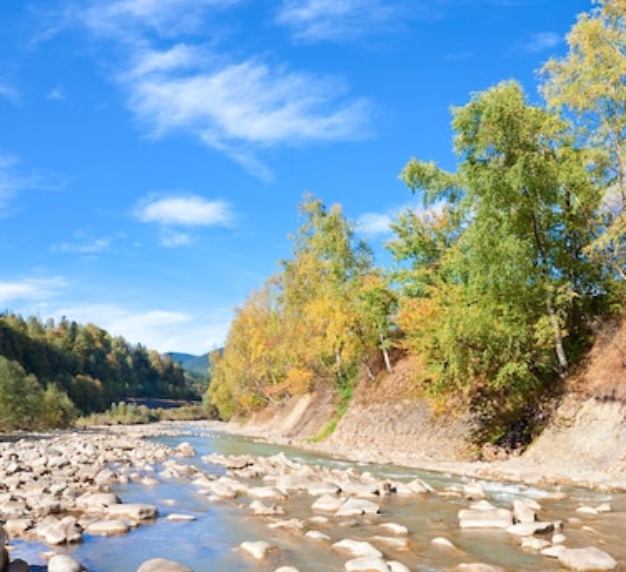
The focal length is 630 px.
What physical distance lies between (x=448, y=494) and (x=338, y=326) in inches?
976

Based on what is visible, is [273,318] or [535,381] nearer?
[535,381]

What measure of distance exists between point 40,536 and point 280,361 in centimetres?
5213

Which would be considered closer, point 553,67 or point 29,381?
point 553,67

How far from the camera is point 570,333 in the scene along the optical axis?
87.0ft

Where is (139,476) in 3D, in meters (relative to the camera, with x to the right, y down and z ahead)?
(-5.80, 6.45, 21.92)

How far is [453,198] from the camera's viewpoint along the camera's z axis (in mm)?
34168

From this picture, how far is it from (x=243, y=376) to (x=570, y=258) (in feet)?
174

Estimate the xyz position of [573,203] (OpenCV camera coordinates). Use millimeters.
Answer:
(10455, -3300, 24553)

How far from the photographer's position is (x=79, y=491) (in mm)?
17166

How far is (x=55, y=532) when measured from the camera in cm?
1112

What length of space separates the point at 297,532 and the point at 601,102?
1788cm

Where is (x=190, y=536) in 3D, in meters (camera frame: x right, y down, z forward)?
(-2.15, 4.48, 11.47)

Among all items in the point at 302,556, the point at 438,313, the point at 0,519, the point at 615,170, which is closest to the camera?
the point at 302,556

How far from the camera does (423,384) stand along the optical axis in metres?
31.3

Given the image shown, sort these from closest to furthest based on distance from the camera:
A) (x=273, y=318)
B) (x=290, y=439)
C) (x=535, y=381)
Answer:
1. (x=535, y=381)
2. (x=290, y=439)
3. (x=273, y=318)

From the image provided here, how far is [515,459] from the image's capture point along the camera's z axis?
2399cm

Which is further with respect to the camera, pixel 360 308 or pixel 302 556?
pixel 360 308

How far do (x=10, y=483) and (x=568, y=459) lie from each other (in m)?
18.0

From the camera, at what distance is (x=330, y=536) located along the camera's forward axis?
1126cm

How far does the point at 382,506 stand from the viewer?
48.1 ft

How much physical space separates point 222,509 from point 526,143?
18.2m

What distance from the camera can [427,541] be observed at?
35.5ft
